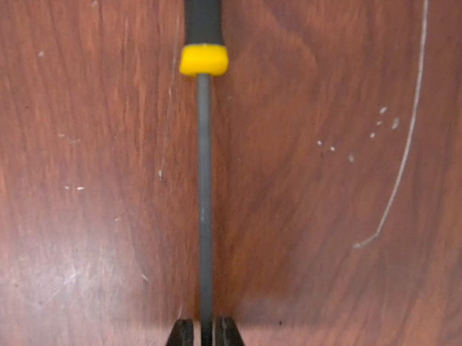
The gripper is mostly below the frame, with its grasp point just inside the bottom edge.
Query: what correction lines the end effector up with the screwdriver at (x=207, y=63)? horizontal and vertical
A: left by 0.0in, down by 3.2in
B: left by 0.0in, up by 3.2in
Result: B
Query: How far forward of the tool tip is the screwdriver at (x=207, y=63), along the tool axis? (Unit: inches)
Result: 0.6in
